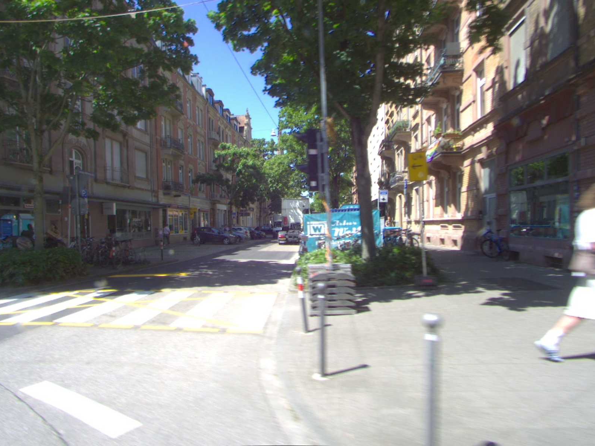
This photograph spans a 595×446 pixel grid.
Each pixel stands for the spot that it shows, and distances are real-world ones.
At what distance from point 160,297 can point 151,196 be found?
2296 centimetres

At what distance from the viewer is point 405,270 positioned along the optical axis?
9.09 metres

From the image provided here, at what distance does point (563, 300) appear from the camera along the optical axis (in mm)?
3738

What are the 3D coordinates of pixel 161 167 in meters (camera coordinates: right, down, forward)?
(-11.65, -4.52, 30.89)

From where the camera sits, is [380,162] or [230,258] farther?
[380,162]

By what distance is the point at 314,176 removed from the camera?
6.87 m

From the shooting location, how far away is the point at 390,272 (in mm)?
9034

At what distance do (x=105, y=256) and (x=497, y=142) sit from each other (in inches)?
587

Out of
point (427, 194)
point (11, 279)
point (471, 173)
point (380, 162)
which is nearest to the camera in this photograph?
point (11, 279)

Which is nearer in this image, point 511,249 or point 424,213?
point 511,249

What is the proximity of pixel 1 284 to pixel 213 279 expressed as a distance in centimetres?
571

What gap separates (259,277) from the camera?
11.5 m

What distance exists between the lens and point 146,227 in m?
27.9

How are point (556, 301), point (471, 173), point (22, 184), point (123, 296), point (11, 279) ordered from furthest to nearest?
point (22, 184)
point (471, 173)
point (11, 279)
point (123, 296)
point (556, 301)

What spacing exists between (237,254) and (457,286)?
1438 centimetres

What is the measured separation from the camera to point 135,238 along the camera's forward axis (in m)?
26.2

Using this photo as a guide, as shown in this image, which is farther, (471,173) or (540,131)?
(471,173)

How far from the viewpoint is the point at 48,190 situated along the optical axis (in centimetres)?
1819

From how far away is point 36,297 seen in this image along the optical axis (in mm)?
8113

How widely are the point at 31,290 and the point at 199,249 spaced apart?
47.9 feet

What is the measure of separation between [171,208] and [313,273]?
94.0ft

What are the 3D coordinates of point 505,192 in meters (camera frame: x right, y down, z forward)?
(7.01, -0.99, 12.61)

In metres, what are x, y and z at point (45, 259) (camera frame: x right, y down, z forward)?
(-7.43, 1.05, 10.46)
